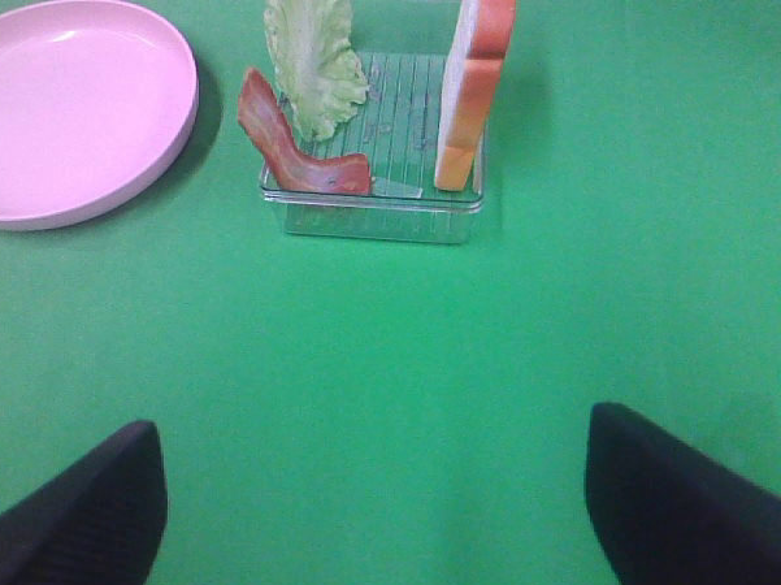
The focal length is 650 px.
Query: Question for the scene: gripper goes 90 millimeters ahead in its facing direction — is the bread slice still beyond it?
Result: yes
Query: Distance the end effector must still advance to draw even with the bacon strip? Give it in millimetres. Roughly is fine. Number only.
Result: 279
Query: Operator question: is the pink plate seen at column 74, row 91 to the gripper's left in this view?
Result: yes
Query: how much to nudge the hand left or right for the bacon strip
Give it in millimetres. Roughly is fine.
Result: 32 left
